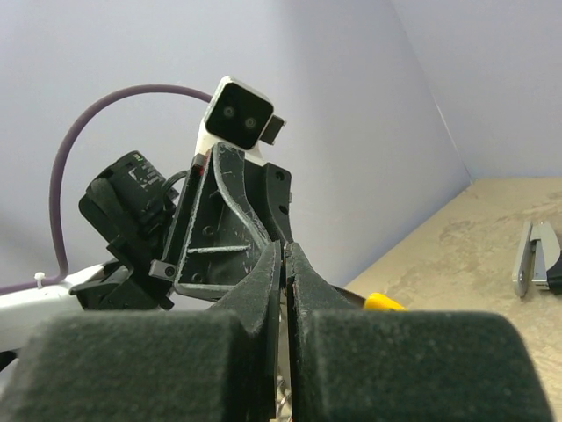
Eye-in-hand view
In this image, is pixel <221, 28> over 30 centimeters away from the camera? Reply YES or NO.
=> YES
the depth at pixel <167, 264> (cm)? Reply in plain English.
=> Roughly 21.0 centimeters from the viewpoint.
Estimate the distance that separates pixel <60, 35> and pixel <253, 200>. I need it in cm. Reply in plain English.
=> roughly 58.3 centimeters
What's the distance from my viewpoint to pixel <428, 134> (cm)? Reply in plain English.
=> It's 82.1 centimeters away.
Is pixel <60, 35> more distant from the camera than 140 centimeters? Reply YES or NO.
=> NO
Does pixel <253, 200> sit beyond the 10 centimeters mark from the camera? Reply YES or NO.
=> YES
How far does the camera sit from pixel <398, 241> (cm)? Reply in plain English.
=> Estimated at 81.8 centimeters.
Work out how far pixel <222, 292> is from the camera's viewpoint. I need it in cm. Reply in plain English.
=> The camera is 17.5 centimeters from pixel <222, 292>.
